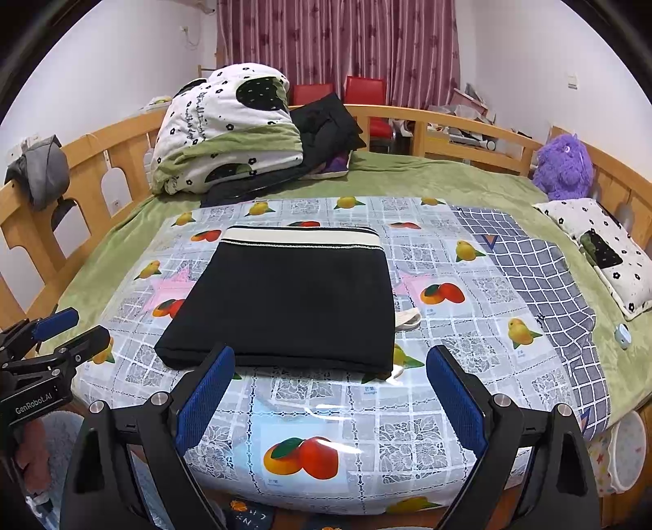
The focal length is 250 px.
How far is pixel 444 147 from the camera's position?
1033mm

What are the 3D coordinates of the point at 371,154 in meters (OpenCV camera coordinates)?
(0.187, -0.566, 1.050)

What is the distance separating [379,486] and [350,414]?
0.098m

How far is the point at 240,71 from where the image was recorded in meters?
0.654

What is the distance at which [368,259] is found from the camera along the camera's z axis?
398 millimetres

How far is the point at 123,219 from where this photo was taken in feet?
2.229

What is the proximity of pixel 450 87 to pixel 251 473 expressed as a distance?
2.891m

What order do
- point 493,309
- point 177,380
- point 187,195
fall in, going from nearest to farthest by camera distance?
point 177,380 → point 493,309 → point 187,195

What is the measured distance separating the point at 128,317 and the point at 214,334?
0.249m

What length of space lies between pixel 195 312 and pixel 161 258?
0.958 feet

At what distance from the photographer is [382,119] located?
181.5 centimetres

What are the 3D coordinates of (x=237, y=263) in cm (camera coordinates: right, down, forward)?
(-16.1, -2.5, 41.6)

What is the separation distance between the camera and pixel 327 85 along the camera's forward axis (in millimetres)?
1788

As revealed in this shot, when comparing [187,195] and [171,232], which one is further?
[187,195]

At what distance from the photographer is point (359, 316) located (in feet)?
1.080

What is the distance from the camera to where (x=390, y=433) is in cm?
24.4

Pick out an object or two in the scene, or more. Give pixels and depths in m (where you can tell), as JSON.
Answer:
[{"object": "wooden rail", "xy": [82, 162]}, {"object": "purple plush toy", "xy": [564, 167]}, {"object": "checked cloth", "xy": [542, 277], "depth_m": 0.429}, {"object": "spotted pillow", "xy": [603, 253]}]

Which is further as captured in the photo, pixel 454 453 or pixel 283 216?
pixel 283 216
